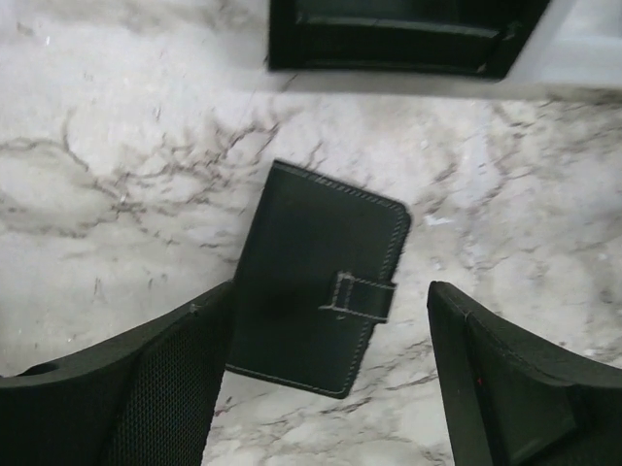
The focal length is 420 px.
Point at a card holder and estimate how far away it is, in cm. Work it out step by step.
Location: (329, 228)
Edge pixels: (281, 384), (348, 185)
Size in pixels = √((348 − 281)² + (384 − 185)²) = 210 px
True size ≈ 10.3 cm
Depth = focal length × true size ÷ size in pixels = 420 × 10.3 ÷ 210 = 20.6 cm
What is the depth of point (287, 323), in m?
0.204
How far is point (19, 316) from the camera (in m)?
0.190
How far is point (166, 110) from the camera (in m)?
0.198
